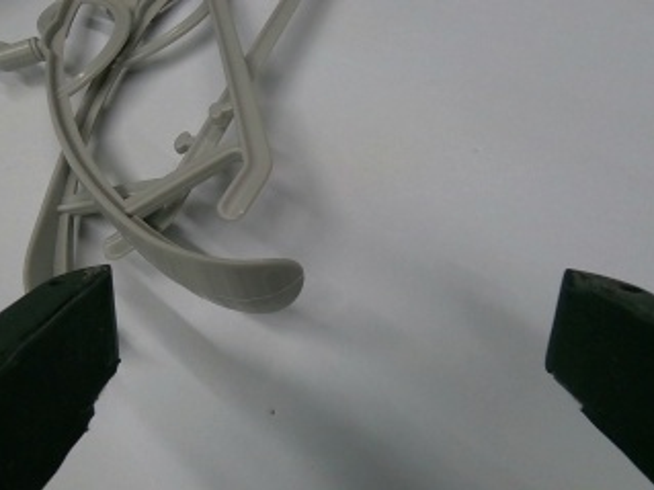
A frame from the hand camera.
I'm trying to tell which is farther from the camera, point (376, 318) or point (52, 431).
point (376, 318)

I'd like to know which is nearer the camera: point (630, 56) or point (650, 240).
point (650, 240)

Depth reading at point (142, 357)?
155 mm

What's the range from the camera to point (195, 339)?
158 mm

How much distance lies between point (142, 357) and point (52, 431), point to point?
96 mm

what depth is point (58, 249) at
175 mm

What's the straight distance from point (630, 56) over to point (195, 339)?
237 mm

